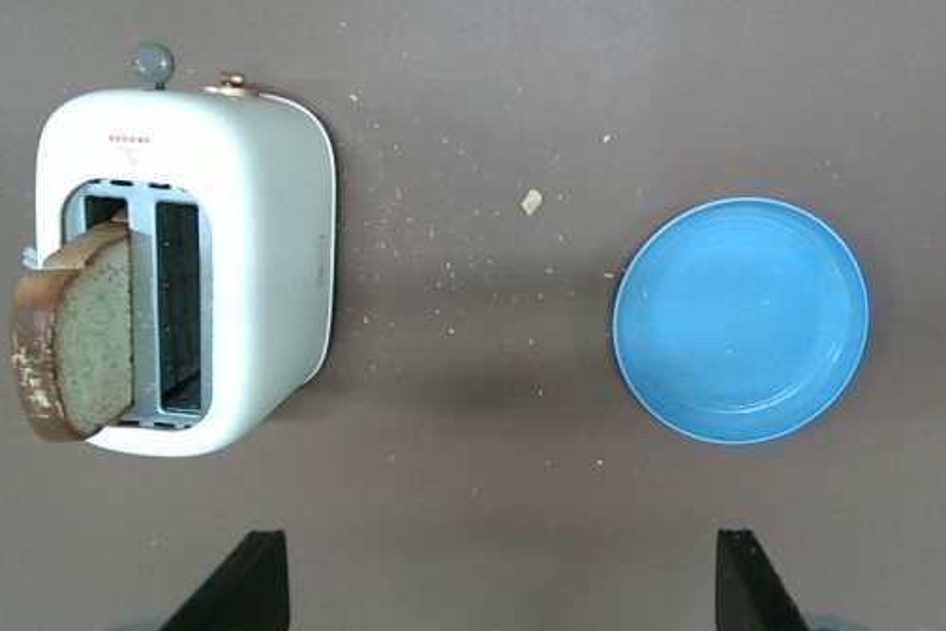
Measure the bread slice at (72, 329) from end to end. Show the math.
Real span ≈ 10.5 cm
Endpoints: (69, 243), (76, 440)
Apparent span = √((76 - 69)² + (440 - 243)²) = 197 px
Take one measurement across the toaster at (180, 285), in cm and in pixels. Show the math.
Real span ≈ 21.9 cm
Endpoints: (173, 456), (188, 92)
Apparent span = √((188 - 173)² + (456 - 92)²) = 364 px
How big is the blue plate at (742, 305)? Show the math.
Real span ≈ 19.8 cm
Endpoints: (650, 410), (831, 230)
Apparent span = √((831 - 650)² + (410 - 230)²) = 255 px
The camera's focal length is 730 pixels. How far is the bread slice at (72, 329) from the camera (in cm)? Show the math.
Depth = focal length · real span / apparent span = 730 · 10.5 / 197 = 38.9 cm
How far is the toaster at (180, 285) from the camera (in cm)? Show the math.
Depth = focal length · real span / apparent span = 730 · 21.9 / 364 = 43.9 cm
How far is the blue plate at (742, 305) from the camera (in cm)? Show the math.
Depth = focal length · real span / apparent span = 730 · 19.8 / 255 = 56.7 cm
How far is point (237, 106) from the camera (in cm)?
44.9
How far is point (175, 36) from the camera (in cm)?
55.0
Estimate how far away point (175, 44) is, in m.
0.55
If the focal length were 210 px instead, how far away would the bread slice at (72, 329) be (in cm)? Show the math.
Depth = focal length · real span / apparent span = 210 · 10.5 / 197 = 11.2 cm
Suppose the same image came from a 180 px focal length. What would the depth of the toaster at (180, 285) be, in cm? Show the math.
Depth = focal length · real span / apparent span = 180 · 21.9 / 364 = 10.8 cm
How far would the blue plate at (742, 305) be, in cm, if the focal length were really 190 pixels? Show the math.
Depth = focal length · real span / apparent span = 190 · 19.8 / 255 = 14.8 cm
